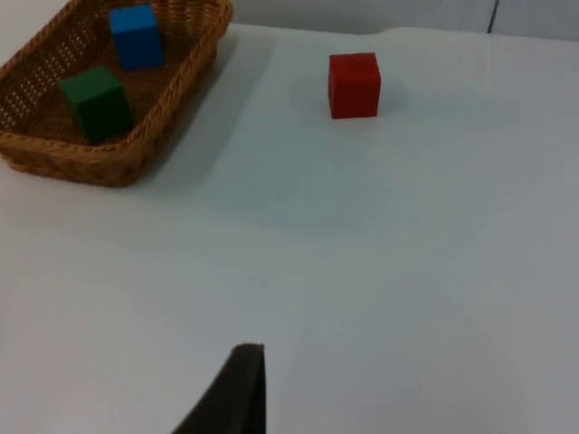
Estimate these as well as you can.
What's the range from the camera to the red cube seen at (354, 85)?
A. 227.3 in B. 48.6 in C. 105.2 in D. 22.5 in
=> D. 22.5 in
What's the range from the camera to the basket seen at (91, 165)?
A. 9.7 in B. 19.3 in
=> B. 19.3 in
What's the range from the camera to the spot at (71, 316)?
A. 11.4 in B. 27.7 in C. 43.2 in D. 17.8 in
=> D. 17.8 in
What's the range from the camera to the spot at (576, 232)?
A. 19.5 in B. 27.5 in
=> A. 19.5 in
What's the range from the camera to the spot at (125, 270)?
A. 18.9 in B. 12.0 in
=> A. 18.9 in
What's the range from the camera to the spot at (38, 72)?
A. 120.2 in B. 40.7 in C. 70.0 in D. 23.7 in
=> D. 23.7 in
